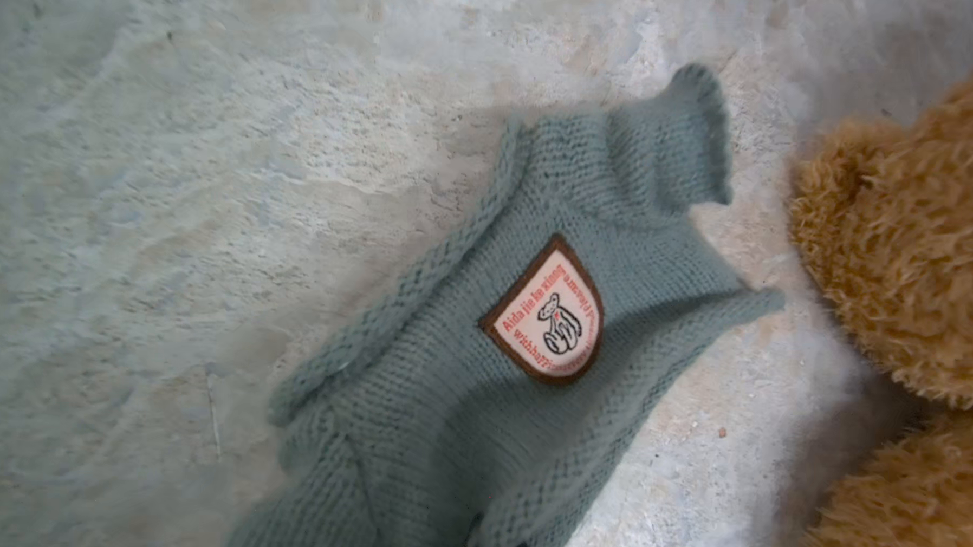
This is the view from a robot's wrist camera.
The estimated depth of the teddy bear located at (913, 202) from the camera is 12.0 centimetres.
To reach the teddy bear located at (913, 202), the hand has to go right.
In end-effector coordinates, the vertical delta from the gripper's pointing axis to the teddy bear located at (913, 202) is 6.8 centimetres up.
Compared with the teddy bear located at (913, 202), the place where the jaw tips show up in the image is lower.
